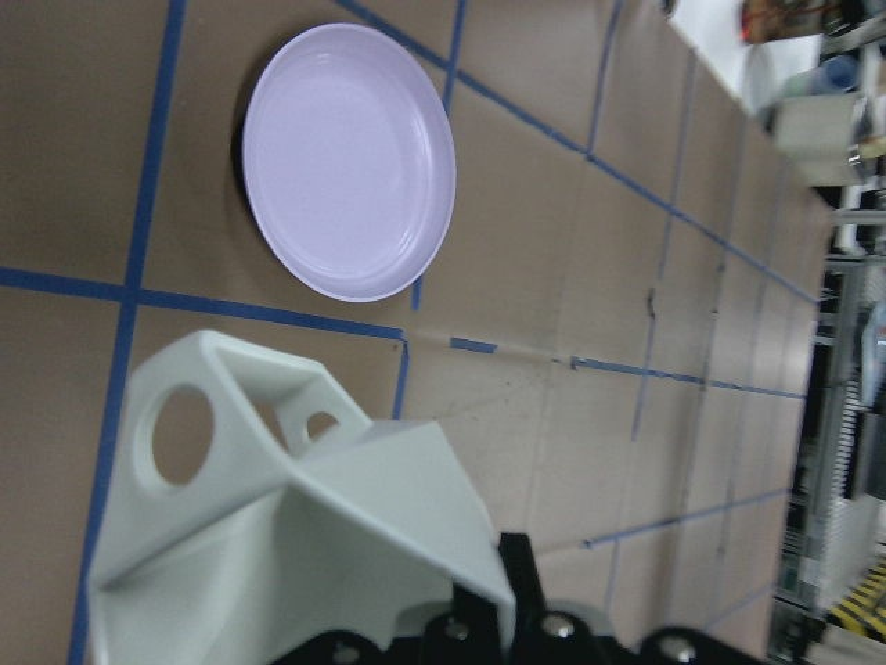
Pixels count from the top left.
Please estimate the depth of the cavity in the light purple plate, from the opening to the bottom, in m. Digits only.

0.015

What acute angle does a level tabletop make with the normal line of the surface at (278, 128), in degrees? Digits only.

85

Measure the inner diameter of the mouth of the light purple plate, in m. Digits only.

0.189

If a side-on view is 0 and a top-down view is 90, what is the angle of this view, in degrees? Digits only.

42

